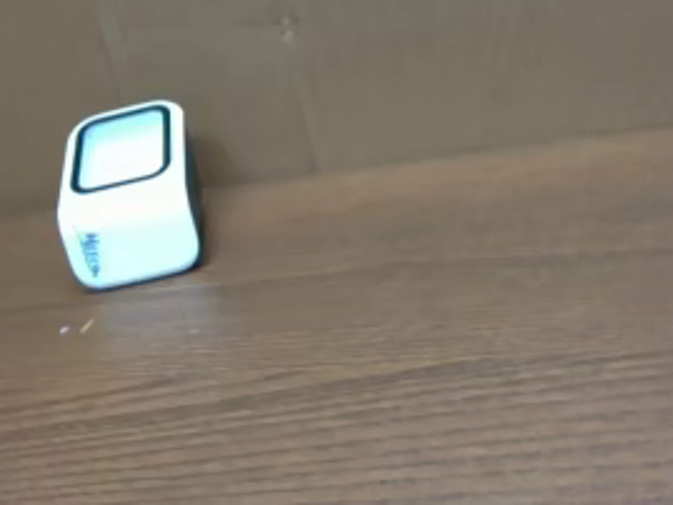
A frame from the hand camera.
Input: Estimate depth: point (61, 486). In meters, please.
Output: 0.386
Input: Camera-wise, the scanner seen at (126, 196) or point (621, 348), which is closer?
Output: point (621, 348)
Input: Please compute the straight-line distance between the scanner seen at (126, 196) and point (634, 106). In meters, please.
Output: 0.361
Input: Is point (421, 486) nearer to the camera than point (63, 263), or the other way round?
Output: point (421, 486)
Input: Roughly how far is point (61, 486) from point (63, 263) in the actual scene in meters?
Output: 0.250
